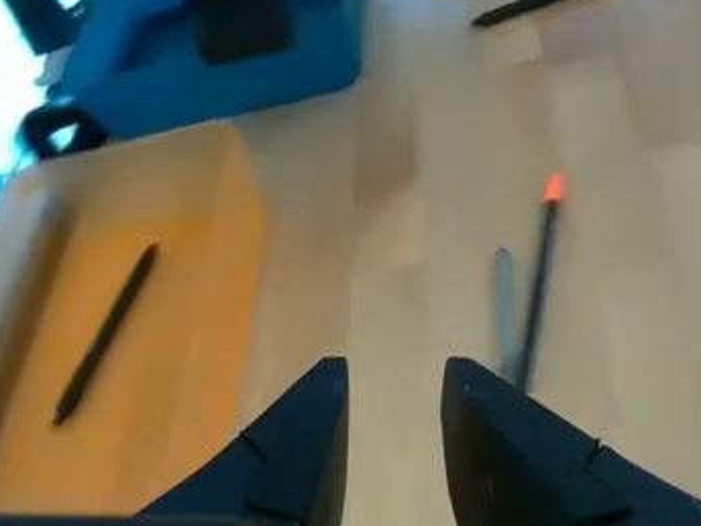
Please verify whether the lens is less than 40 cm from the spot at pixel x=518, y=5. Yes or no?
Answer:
No
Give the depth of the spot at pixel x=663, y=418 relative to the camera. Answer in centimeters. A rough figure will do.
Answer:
31
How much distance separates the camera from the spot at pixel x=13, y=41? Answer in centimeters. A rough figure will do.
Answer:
321
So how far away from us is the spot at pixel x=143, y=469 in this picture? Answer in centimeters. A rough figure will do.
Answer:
38
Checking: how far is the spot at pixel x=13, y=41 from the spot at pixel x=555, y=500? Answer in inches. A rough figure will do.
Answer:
147
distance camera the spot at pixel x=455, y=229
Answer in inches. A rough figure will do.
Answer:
16
